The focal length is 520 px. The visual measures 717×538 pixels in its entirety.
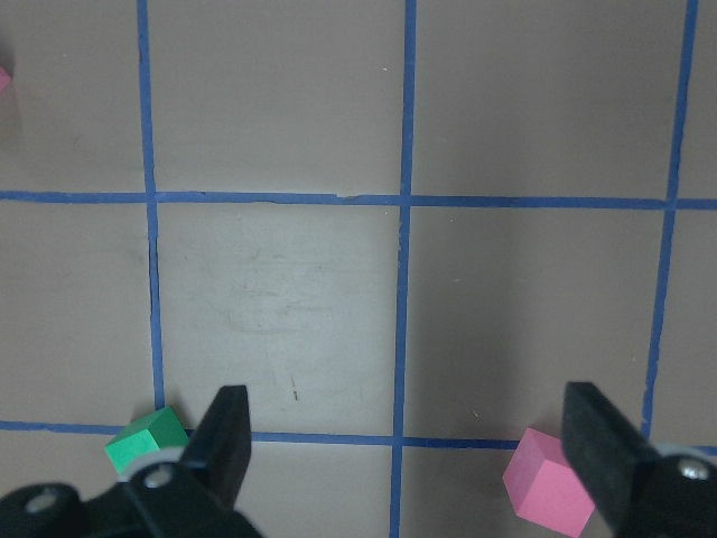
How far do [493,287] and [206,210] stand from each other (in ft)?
0.913

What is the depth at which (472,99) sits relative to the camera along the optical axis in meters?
0.465

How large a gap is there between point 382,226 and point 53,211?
313 mm

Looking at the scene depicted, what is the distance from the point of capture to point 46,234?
0.501 m

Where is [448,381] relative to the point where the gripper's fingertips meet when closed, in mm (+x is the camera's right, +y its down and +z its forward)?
(67, 73, 350)

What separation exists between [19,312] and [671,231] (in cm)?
62.6

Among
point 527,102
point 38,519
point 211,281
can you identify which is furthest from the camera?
point 211,281

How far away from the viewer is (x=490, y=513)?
1.740 feet

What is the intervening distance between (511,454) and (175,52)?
19.46 inches

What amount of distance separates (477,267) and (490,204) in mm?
59

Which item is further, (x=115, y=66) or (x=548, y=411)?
(x=548, y=411)

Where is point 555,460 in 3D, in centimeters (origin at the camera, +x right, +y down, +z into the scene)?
(16.6, 17.1, 46.4)

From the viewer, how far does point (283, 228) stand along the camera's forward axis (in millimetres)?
490

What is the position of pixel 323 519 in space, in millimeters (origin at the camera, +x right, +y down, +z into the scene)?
(-46, 260, 539)

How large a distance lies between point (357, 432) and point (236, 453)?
16.10 inches

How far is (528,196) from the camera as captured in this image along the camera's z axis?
0.477 metres

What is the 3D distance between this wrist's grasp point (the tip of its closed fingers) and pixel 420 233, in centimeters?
33.6

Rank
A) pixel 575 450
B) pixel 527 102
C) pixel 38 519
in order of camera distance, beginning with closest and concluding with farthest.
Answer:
1. pixel 38 519
2. pixel 575 450
3. pixel 527 102

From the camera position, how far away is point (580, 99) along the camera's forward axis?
461 mm

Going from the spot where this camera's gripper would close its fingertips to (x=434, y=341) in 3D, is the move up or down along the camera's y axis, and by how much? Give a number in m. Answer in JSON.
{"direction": "down", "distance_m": 0.033}

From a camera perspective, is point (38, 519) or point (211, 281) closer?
point (38, 519)

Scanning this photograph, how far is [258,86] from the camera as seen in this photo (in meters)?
0.470

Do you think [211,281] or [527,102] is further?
[211,281]

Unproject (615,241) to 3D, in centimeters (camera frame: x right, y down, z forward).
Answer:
(22.7, -2.3, 48.0)

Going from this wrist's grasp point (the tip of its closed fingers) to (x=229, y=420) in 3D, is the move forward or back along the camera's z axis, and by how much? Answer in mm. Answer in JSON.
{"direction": "back", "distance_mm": 34}

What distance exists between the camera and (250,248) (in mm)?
495

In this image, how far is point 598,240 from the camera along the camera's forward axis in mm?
481
